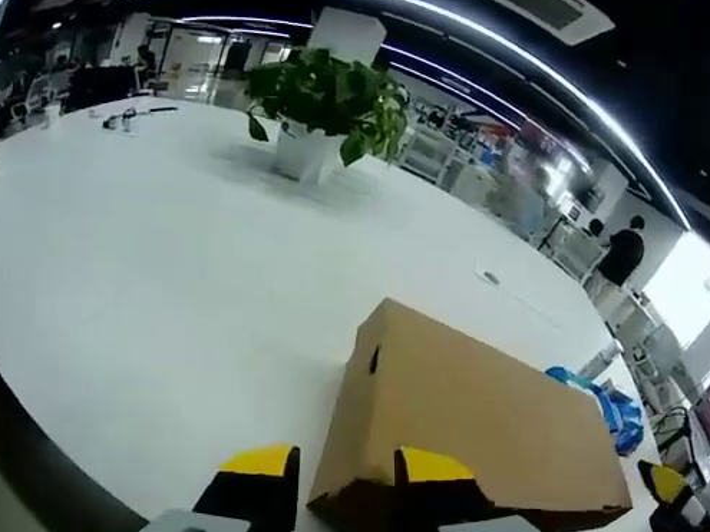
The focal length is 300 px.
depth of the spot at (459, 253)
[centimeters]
Around 65.5 cm
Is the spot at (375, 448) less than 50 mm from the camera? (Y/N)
N
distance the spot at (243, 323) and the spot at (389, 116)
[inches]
Around 20.0 in
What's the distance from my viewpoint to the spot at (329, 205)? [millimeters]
Around 579 mm
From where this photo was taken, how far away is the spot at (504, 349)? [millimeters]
Around 423 mm
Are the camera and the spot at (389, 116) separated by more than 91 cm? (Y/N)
N
